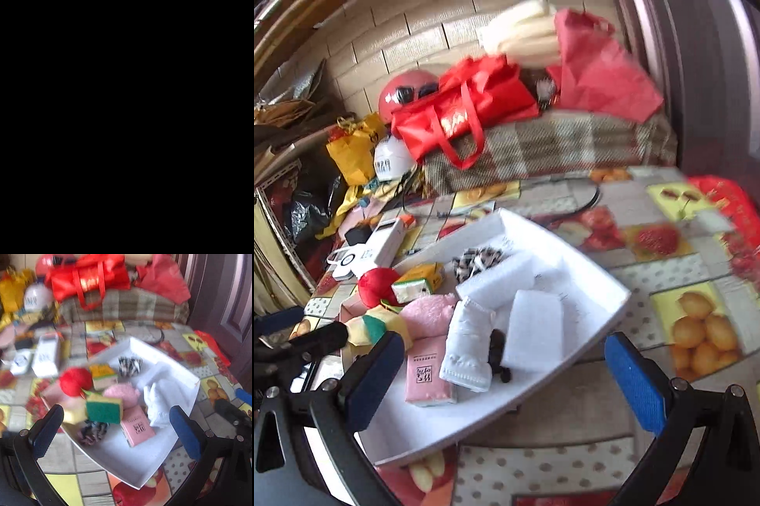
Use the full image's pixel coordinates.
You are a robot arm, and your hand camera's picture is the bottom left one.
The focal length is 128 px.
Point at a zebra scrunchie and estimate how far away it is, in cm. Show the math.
Pixel: (130, 363)
Edge pixels: (119, 366), (140, 368)
Apparent span = sqrt((140 - 119)**2 + (368 - 366)**2) = 21 px
Physical span ~ 5.3 cm
Depth = focal length * physical span / apparent span = 128 * 5.3 / 21 = 32.3 cm
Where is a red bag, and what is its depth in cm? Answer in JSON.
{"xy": [89, 279], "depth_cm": 45.3}
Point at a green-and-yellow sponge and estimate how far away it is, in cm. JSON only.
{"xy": [104, 409], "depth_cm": 20.0}
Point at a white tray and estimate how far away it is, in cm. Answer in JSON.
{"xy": [134, 469], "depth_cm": 18.2}
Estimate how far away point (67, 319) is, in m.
0.588
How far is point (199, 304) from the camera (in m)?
0.603
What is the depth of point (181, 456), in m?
0.197
